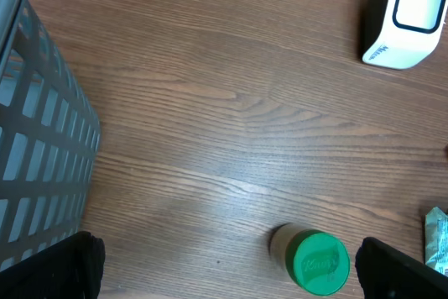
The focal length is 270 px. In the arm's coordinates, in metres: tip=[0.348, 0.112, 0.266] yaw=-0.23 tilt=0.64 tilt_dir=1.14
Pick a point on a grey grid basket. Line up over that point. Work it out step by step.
Grey grid basket: pixel (28, 131)
Going straight down, the gripper lands at: (195, 210)
Offset right in the image ~ -0.104 m
Offset up in the image ~ 0.053 m
Image right, in the arm's axes = (cos(yaw), sin(yaw)) = (cos(-0.23), sin(-0.23)) = (0.974, -0.228)
Image up, in the arm's axes = (-sin(yaw), cos(yaw)) = (0.228, 0.974)
Move = offset right * image right + offset up * image up = -0.104 * (0.974, -0.228) + 0.053 * (0.228, 0.974) = (-0.089, 0.075) m
Target = tip + move = (0.348, 0.112) + (-0.089, 0.075) = (0.259, 0.187) m
Length of the move = sqrt((-0.089)**2 + 0.075**2) = 0.116 m
Lined up before moving (within 0.02 m)? 0.116 >= 0.02, so no
